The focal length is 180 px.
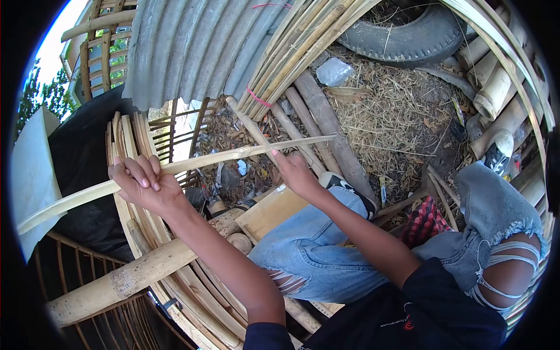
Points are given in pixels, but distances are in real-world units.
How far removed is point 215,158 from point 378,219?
2.366 ft

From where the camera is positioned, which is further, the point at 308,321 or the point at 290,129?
the point at 290,129

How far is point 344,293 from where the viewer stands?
346mm

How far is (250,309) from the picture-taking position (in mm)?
254

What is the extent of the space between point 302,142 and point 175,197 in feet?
1.171

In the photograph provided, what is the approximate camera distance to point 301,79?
0.648 metres

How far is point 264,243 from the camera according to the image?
0.383 metres

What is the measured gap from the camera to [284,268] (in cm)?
32.7

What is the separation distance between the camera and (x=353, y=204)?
1.858 ft

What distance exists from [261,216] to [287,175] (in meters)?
0.326

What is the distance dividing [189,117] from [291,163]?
390.8cm

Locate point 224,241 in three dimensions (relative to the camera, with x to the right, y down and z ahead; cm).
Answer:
(-10.0, 11.2, 25.8)

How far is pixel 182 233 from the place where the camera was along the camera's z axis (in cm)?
21.5

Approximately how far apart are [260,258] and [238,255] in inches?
3.25

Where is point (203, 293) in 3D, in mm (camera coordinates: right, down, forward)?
(-290, 427, 472)

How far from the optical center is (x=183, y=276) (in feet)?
1.540

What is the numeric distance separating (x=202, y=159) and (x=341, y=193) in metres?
0.478

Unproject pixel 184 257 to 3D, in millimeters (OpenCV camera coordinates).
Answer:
(-293, 247, 411)

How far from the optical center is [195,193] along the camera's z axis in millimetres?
1933
